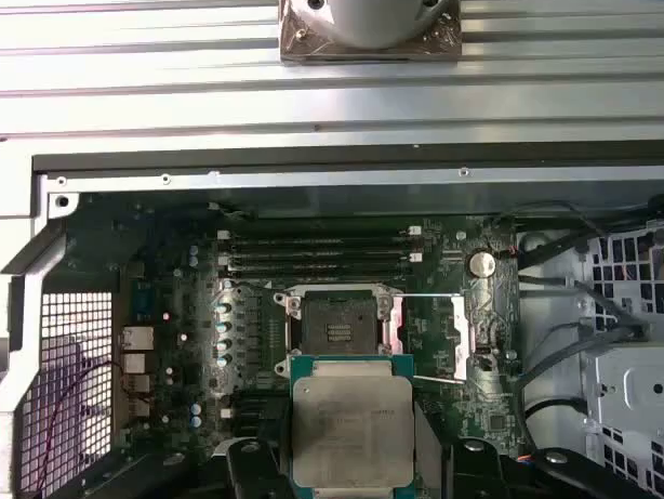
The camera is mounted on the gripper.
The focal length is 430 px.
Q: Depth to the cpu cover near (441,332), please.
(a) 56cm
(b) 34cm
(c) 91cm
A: (b)
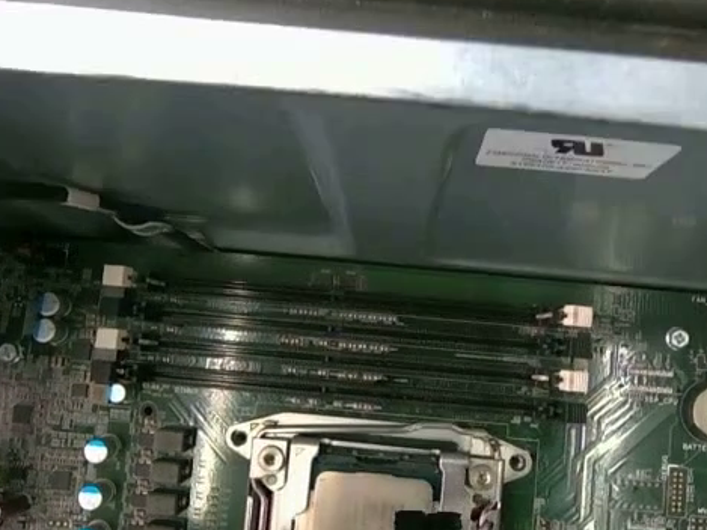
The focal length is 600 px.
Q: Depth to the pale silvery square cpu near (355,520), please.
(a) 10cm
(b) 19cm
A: (b)
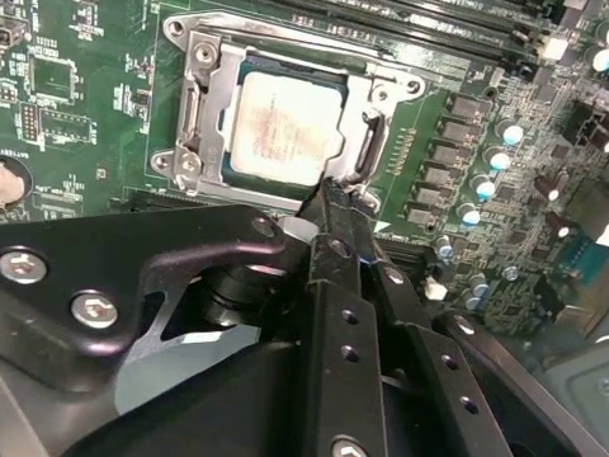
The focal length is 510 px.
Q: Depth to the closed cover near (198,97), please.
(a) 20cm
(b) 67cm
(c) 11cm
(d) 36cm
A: (a)
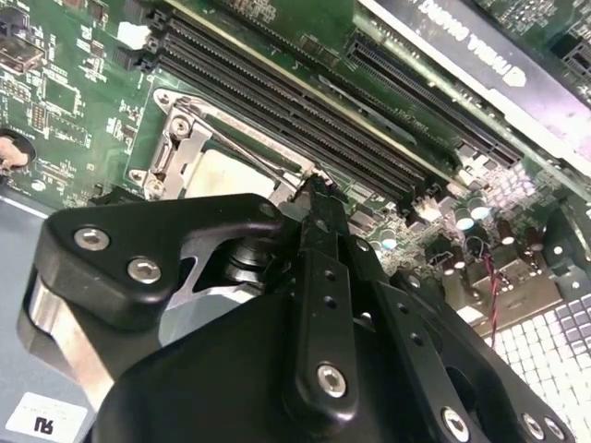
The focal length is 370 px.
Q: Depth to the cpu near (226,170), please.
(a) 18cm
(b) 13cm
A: (a)
